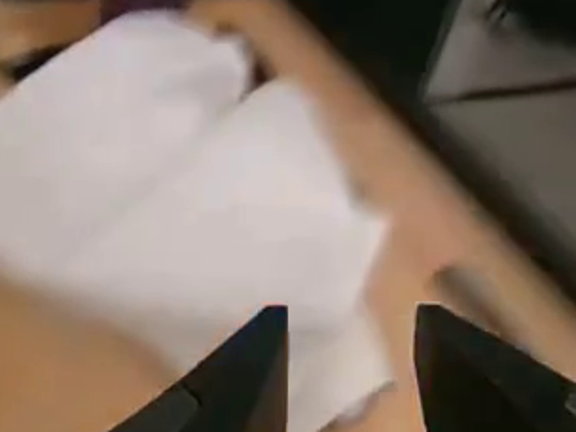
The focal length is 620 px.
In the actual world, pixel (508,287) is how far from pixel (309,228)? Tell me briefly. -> roughly 12.2 centimetres
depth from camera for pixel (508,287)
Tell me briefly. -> 34.3 centimetres or so.
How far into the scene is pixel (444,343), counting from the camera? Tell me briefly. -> Looks like 8.9 centimetres.
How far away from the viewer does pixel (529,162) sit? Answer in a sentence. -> The camera is 195.3 centimetres from pixel (529,162).
